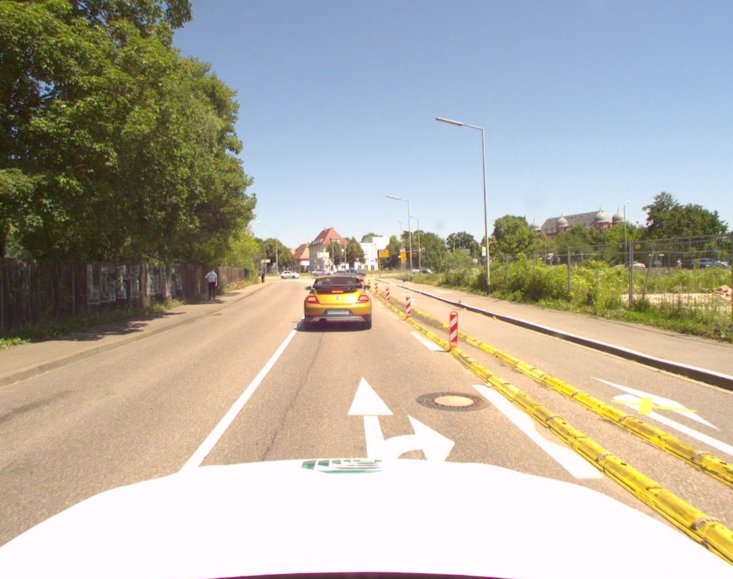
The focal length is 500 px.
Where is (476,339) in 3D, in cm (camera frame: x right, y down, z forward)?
(232, 106, 1099)

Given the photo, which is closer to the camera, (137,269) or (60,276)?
(60,276)

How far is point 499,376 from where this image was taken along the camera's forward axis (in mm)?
7094

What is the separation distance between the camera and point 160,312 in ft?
63.1

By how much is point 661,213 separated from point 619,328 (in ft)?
216

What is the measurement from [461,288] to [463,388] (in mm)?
24197

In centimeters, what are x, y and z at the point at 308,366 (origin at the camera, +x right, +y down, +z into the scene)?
(-101, 126, 830)

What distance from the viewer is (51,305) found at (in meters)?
13.0

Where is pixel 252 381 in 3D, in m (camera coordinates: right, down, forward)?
(-1.68, 1.31, 7.17)

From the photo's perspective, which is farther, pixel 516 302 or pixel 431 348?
pixel 516 302

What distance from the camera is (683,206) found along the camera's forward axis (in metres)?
67.9

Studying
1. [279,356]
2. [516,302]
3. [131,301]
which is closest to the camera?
[279,356]

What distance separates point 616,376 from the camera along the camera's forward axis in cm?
757

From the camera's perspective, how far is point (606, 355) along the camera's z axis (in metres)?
9.44

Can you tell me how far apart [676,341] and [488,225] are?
15791 mm

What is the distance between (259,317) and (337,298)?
21.4 ft

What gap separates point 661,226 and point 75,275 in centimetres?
7240

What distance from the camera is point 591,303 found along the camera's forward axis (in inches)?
609

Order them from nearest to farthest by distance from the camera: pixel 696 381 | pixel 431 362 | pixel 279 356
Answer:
pixel 696 381, pixel 431 362, pixel 279 356

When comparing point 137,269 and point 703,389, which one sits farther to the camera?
point 137,269

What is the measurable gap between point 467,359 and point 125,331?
31.3 ft

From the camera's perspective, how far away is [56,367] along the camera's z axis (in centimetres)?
854

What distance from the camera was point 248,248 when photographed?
31.5m
